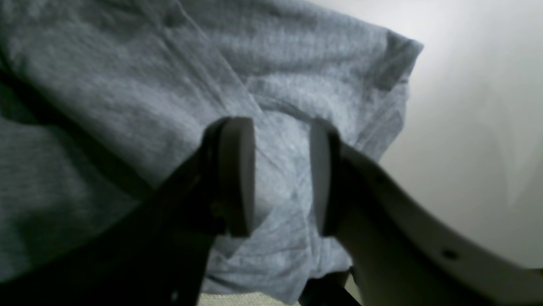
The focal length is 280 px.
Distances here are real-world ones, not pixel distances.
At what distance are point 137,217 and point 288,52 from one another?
0.528ft

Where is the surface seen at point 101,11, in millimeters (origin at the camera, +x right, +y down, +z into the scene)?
(-99, -82, 164)

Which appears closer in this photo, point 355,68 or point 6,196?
point 6,196

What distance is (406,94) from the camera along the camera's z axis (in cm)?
24.0

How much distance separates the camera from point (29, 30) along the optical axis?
0.153 meters

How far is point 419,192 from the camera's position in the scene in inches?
10.38

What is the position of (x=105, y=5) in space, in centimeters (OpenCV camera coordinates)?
(-9.7, -8.6, 16.5)

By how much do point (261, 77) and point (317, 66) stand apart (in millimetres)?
45

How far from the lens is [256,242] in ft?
0.645

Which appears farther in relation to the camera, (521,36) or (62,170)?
(521,36)

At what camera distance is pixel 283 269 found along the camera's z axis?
0.677ft

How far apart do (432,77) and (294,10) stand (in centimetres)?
15.3

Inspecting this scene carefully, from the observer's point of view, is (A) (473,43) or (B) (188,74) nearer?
(B) (188,74)

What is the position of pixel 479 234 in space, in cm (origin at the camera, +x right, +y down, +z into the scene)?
(23.4, 9.2, 29.7)

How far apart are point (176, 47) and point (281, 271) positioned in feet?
0.563

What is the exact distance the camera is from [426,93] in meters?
0.254

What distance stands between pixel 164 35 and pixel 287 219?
14.9cm

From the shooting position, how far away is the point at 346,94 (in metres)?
0.224

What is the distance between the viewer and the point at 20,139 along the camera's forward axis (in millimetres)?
154

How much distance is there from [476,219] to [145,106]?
0.343m

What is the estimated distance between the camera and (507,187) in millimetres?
304
